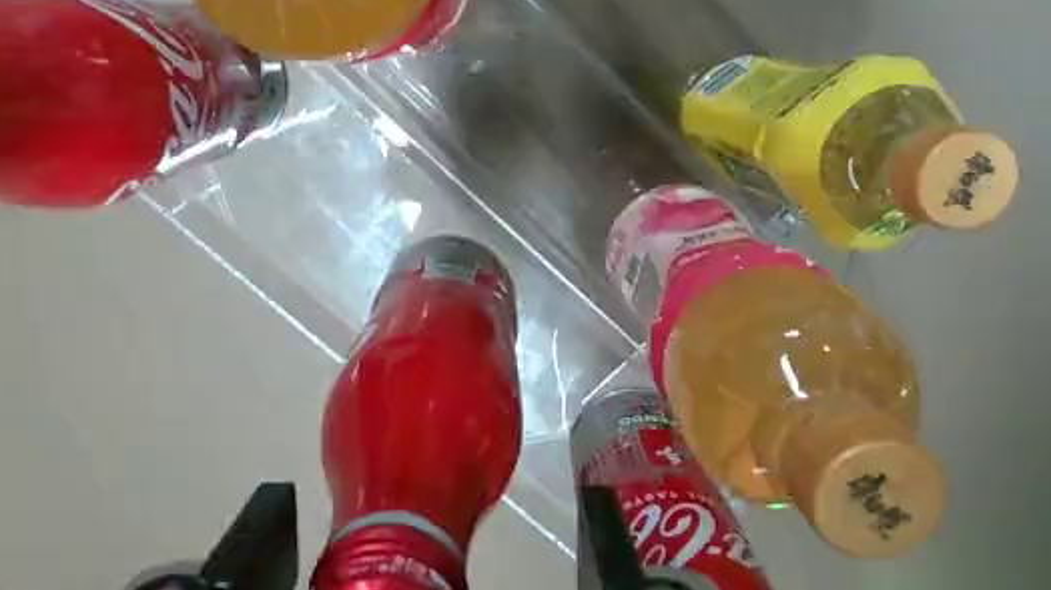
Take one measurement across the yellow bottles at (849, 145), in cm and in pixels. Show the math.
Real size ≈ 6.6 cm
Opposite edges: (849, 61), (849, 249)
Size in the image = 249 − 61 = 188 px
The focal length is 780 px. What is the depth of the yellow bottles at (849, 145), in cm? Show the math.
Distance = focal length × real size ÷ size in the image = 780 × 6.6 ÷ 188 = 27.4 cm
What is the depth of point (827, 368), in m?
0.198
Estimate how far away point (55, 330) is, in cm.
47.5
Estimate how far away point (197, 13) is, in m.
0.221
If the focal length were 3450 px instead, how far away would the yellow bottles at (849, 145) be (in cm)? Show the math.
Distance = focal length × real size ÷ size in the image = 3450 × 6.6 ÷ 188 = 121.1 cm
